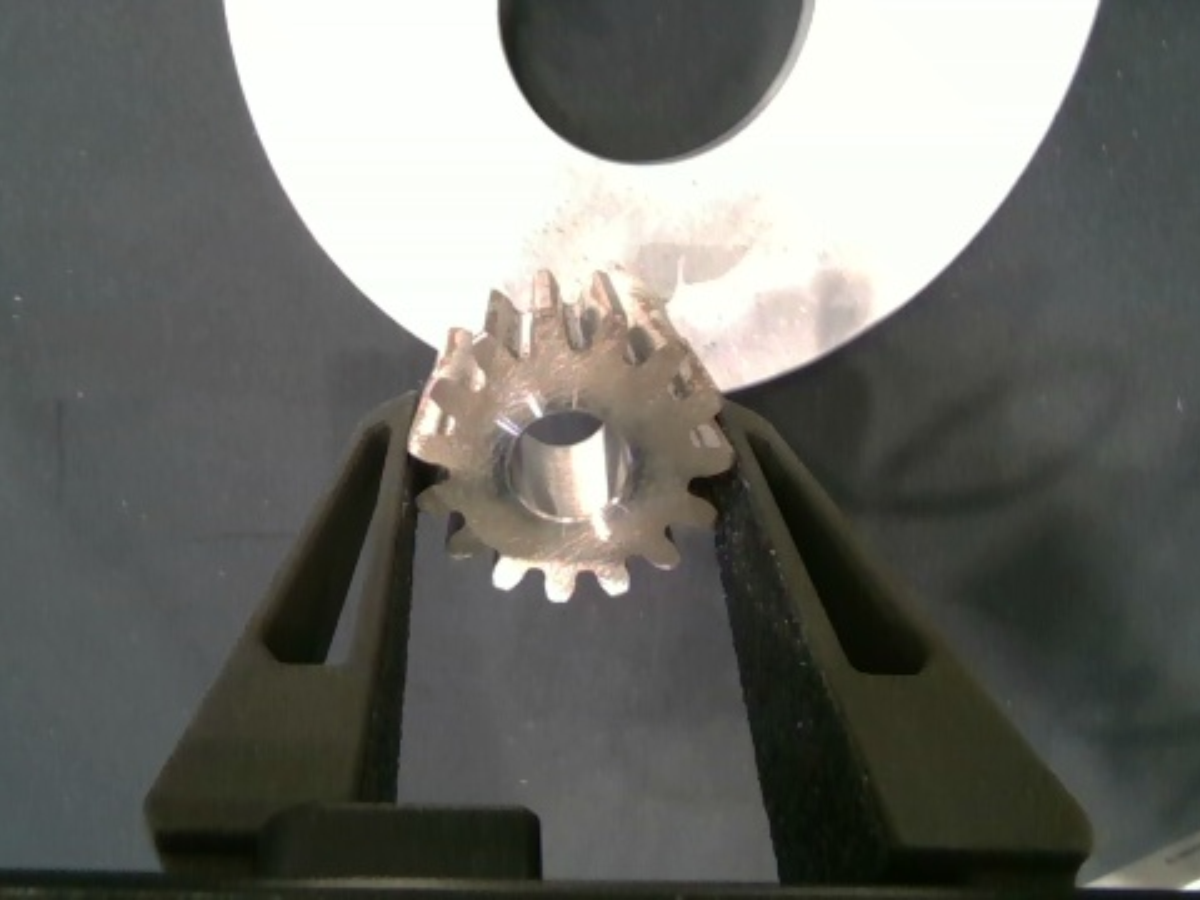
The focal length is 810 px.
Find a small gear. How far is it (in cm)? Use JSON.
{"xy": [573, 378], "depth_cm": 10.0}
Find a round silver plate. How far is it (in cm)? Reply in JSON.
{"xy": [788, 228], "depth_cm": 14.8}
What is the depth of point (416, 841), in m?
0.061
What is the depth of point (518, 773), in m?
0.212
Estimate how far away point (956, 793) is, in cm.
6.6
